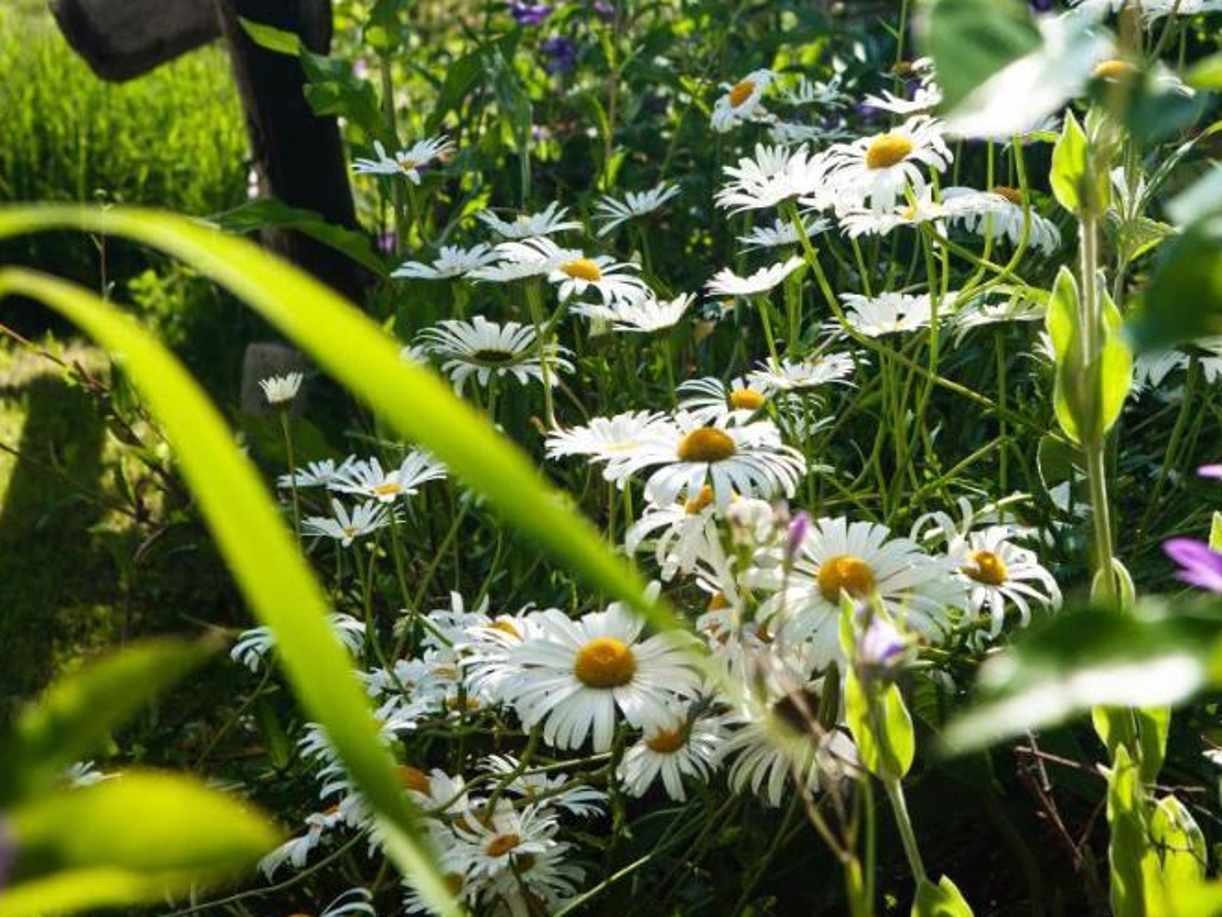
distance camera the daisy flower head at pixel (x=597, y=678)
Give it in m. I'd say 0.951 metres.
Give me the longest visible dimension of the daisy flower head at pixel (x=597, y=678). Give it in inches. 2.5 inches end to end.
